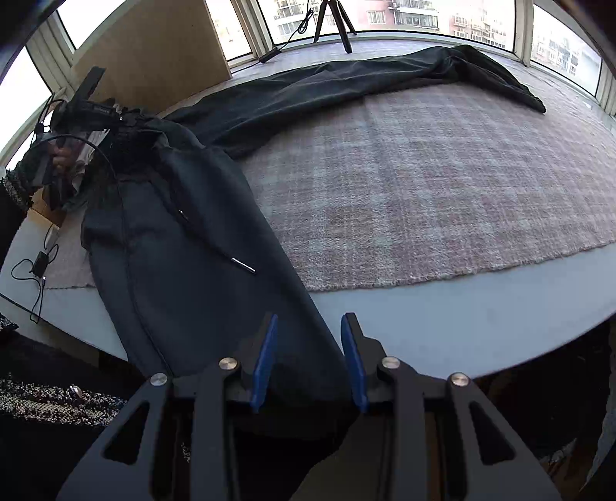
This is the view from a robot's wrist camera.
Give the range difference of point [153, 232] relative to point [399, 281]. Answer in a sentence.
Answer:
From the viewpoint, point [153, 232] is farther than point [399, 281] by approximately 5.5 centimeters.
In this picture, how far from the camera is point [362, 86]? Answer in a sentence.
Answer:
The depth at point [362, 86] is 26.3 centimeters.
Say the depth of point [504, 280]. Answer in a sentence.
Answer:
The z-distance from the camera to point [504, 280] is 13.1 centimeters.
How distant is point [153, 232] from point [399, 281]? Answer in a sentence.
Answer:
The segment joining point [399, 281] and point [153, 232] has a length of 23.1 centimeters.
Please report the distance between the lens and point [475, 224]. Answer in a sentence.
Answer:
The range from the camera to point [475, 224] is 15.6 centimeters.
